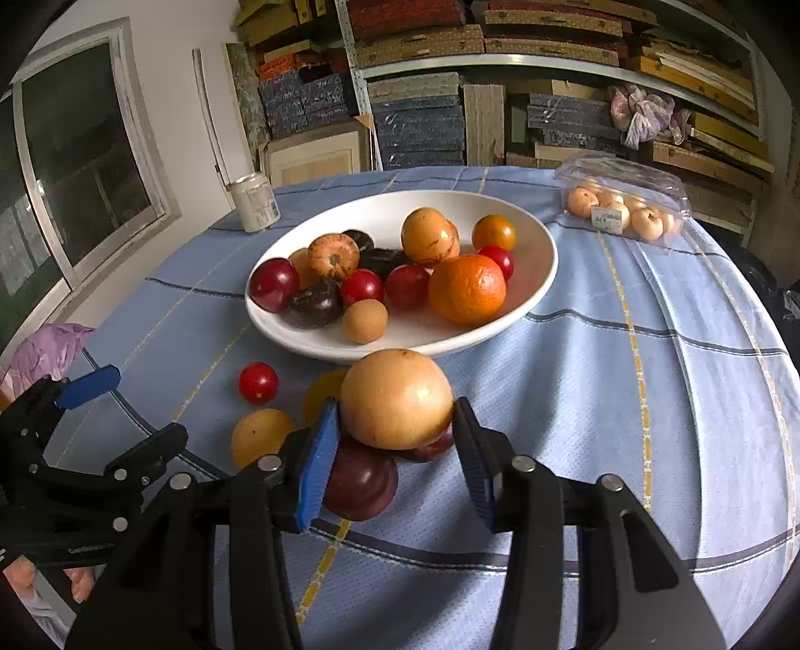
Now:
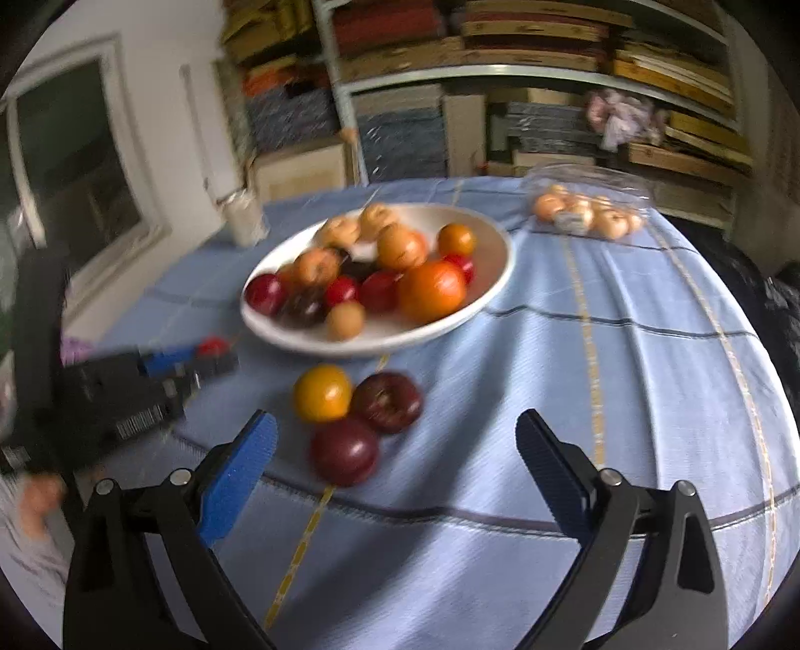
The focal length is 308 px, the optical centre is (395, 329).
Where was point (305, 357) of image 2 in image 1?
[317, 361]
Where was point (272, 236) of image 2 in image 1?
[283, 222]
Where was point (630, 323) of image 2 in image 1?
[676, 334]
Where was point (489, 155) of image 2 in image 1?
[507, 146]
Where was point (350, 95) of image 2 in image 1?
[367, 81]
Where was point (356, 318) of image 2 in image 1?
[378, 317]
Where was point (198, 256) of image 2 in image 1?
[203, 241]
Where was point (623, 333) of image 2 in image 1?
[669, 346]
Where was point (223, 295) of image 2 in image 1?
[226, 285]
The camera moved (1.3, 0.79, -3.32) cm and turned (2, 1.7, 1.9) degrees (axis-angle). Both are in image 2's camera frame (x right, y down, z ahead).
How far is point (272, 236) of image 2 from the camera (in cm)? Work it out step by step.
In image 1: (283, 222)
Lens distortion: too large to triangulate
Estimated depth ≈ 47.6 cm
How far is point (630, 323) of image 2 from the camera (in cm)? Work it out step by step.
In image 1: (676, 334)
Lens distortion: too large to triangulate
Estimated depth ≈ 19.9 cm
